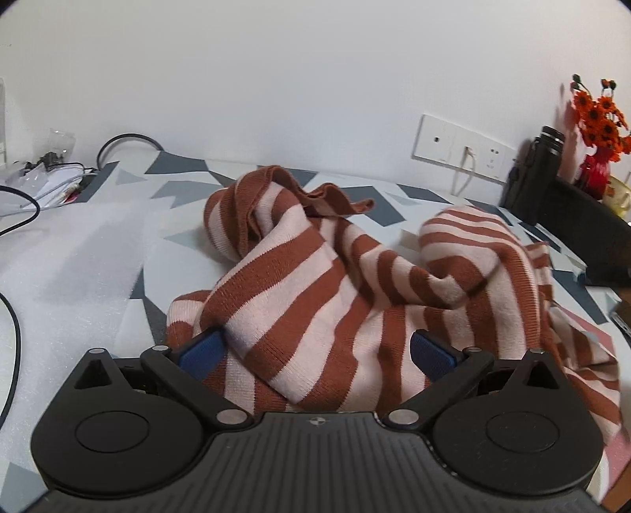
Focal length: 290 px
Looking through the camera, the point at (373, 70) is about 44.6 cm away.
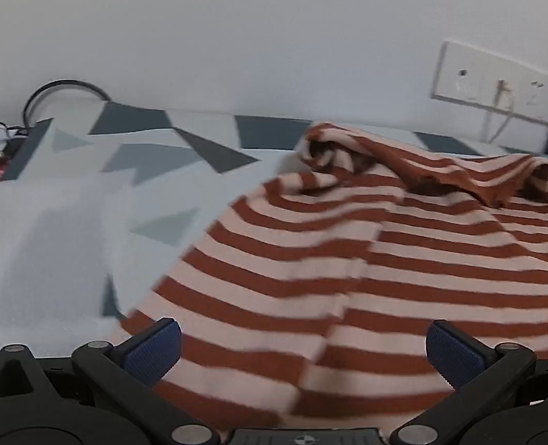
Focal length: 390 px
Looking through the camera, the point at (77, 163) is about 37.2 cm away.
